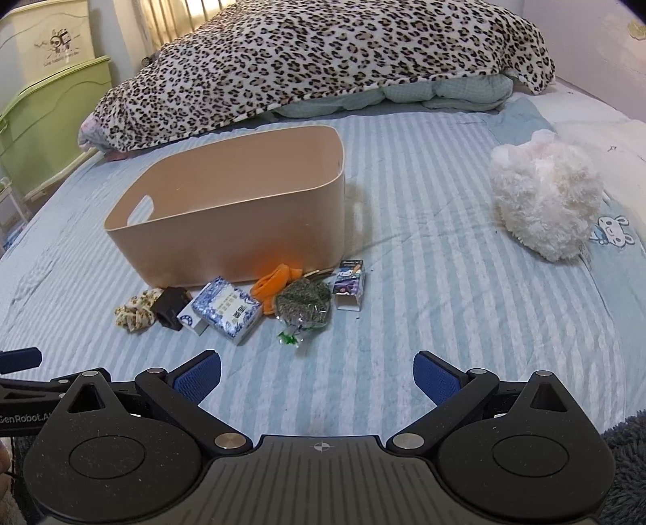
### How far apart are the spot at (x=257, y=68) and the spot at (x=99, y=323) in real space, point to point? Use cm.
They're about 67.8 cm apart.

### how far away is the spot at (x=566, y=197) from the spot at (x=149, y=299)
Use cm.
Somewhere around 51.3 cm.

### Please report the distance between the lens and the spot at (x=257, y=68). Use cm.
Estimated at 61.4 cm.

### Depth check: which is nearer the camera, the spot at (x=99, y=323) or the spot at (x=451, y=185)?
The spot at (x=99, y=323) is nearer.

